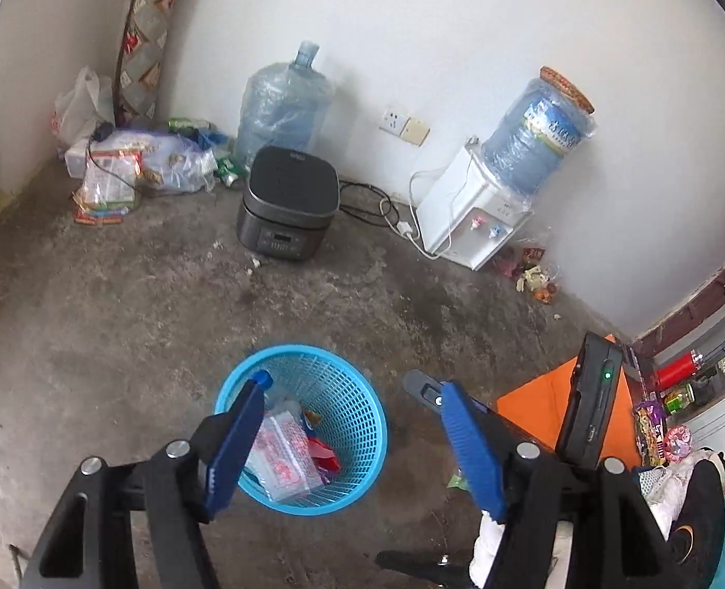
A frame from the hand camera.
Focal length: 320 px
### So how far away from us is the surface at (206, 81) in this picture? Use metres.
In this image, the depth of the surface at (206, 81) is roughly 0.869 metres.

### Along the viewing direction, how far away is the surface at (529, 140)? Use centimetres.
The surface at (529, 140) has a depth from the camera of 82.0 centimetres.

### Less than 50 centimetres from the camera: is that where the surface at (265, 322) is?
no

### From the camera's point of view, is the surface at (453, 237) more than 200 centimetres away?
no

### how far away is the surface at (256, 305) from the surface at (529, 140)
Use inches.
The straight-line distance between the surface at (529, 140) and the surface at (256, 305) is 36.8 inches.

